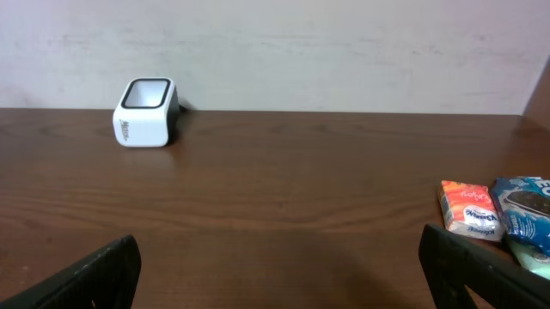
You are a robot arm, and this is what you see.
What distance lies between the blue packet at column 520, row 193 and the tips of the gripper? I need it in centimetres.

34.2

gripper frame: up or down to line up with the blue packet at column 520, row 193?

down

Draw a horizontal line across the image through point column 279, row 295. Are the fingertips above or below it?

above

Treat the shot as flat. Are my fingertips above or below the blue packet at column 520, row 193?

below

